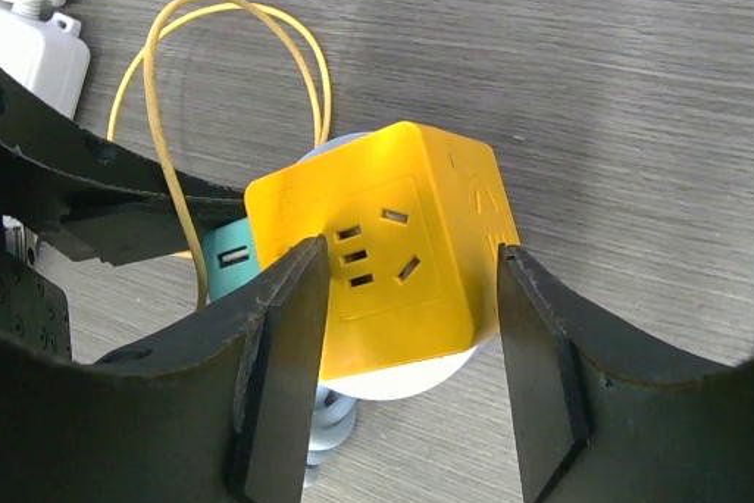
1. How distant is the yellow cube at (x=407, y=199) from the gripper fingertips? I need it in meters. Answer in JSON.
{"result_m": 0.017}
